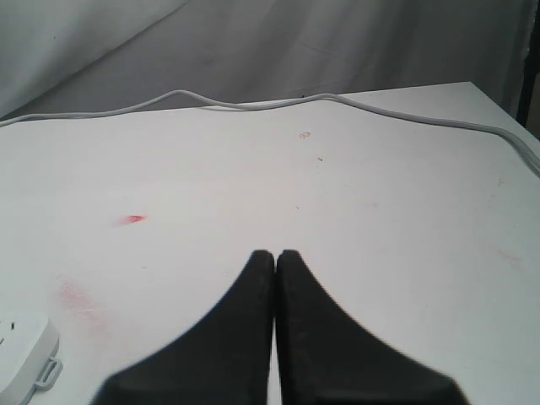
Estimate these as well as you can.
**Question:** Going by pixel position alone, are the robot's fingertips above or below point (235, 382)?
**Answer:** Above.

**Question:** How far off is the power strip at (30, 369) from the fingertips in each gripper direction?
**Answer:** 6.3 inches to the left, 5.6 inches down, 4.8 inches forward.

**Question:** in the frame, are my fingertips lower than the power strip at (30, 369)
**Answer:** No.

